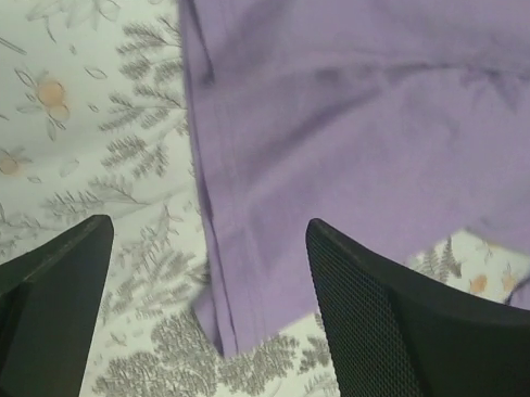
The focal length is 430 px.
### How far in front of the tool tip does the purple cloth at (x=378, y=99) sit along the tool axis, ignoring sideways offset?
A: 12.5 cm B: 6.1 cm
A

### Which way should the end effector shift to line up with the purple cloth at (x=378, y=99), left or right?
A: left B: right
B

